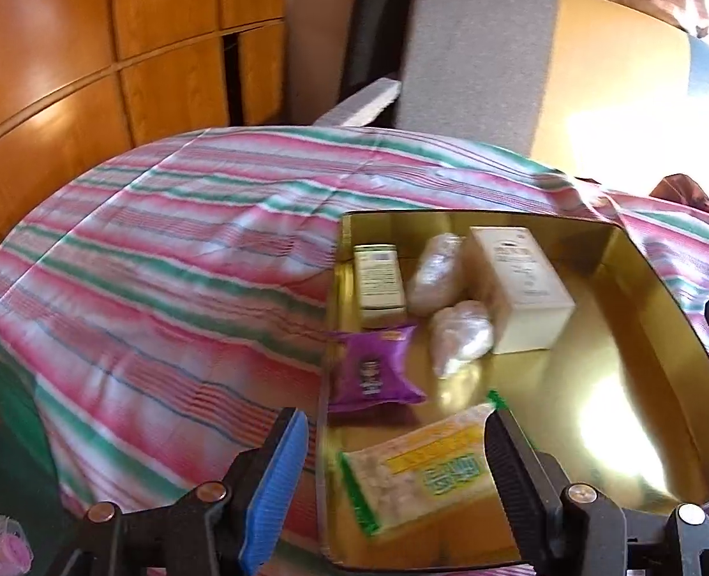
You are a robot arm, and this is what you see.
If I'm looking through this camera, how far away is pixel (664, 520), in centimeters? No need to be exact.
5 centimeters
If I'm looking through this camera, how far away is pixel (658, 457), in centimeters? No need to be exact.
20 centimeters
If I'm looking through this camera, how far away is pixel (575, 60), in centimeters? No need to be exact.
75 centimeters
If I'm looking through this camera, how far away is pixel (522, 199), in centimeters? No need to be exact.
45 centimeters
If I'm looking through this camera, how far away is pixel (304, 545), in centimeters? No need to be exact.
18 centimeters
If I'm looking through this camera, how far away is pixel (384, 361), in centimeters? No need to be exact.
24 centimeters
